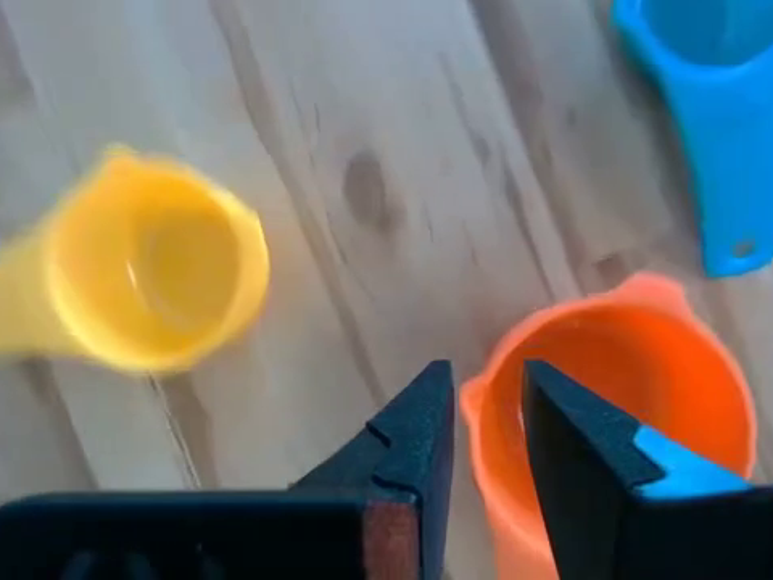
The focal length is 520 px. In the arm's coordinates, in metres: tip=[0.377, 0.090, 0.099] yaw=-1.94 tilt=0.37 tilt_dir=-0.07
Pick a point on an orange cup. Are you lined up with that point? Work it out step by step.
Orange cup: at (624, 339)
Where the gripper would land: (497, 350)
Offset right in the picture ≈ 0.043 m
Offset up in the picture ≈ 0.003 m
Picture right, in the arm's axes = (cos(yaw), sin(yaw)) = (cos(-1.94), sin(-1.94)) = (-0.361, -0.933)
Picture up, in the arm's axes = (-sin(yaw), cos(yaw)) = (0.933, -0.361)
Move = offset right × picture right + offset up × picture up = 0.043 × (-0.361, -0.933) + 0.003 × (0.933, -0.361) = (-0.013, -0.041) m
Goal = tip + move = (0.377, 0.090) + (-0.013, -0.041) = (0.364, 0.049) m
Distance to move = √((-0.013)² + (-0.041)²) = 0.043 m
Lined up (within 0.02 m)? 0.043 ≥ 0.02, so no
